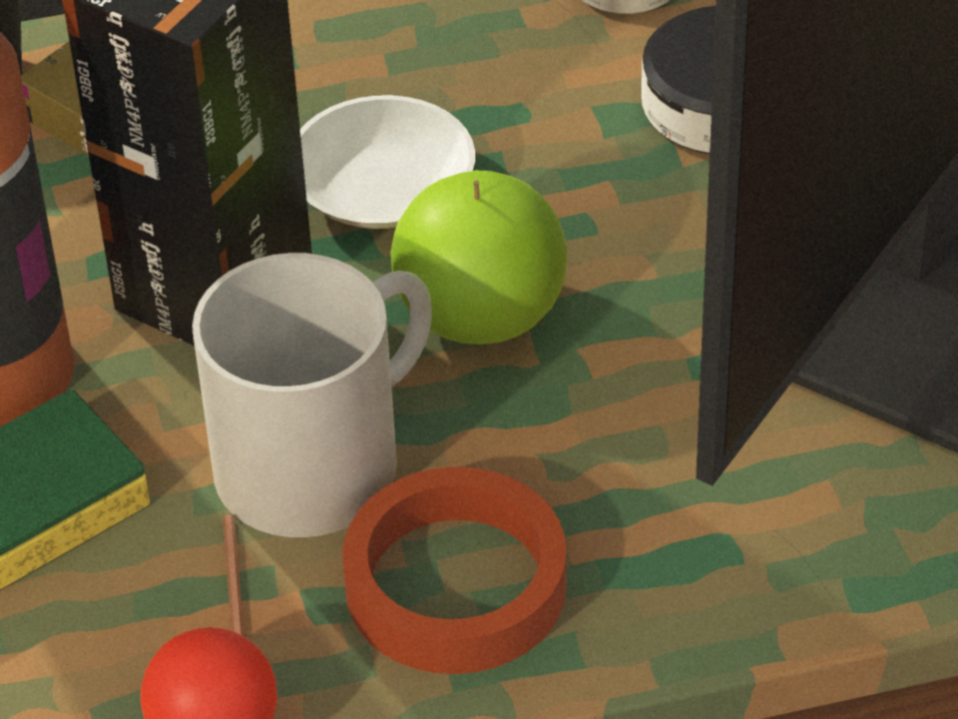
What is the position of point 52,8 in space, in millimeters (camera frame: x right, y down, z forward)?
(-295, -243, 1989)

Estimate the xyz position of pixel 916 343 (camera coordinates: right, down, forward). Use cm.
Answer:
(20.6, -0.8, 135.5)

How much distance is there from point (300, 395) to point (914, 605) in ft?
0.932

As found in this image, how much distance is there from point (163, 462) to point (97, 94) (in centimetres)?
17.3

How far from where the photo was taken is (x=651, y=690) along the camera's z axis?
4.040 feet

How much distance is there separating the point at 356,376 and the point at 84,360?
7.63 inches

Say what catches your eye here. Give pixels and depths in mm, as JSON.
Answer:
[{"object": "mug", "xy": [314, 428], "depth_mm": 1245}]

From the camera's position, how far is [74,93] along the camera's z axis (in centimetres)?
146.7

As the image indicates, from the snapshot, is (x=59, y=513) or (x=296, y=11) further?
(x=296, y=11)

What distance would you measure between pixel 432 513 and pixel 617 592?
92 mm

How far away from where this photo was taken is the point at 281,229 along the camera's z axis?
53.57 inches

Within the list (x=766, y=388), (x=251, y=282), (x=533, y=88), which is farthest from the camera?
(x=533, y=88)

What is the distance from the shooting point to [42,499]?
127.9cm

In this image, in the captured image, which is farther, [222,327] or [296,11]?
[296,11]

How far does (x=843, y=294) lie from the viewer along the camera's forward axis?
1250 millimetres

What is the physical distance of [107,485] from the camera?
1283 millimetres

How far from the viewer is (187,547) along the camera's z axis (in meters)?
1.293

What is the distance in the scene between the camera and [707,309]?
3.693 feet
